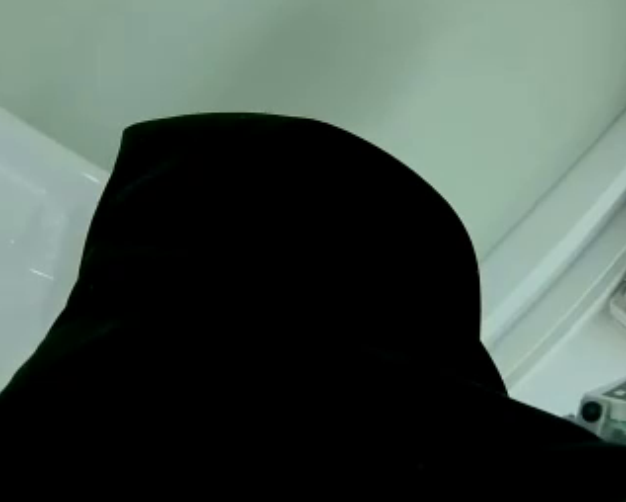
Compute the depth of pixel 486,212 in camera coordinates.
around 821 millimeters

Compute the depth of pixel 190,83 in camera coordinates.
around 389 millimeters

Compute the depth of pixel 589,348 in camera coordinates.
around 2180 millimeters

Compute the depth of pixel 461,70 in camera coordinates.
around 521 millimeters

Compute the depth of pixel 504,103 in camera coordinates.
around 608 millimeters

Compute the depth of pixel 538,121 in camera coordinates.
around 680 millimeters

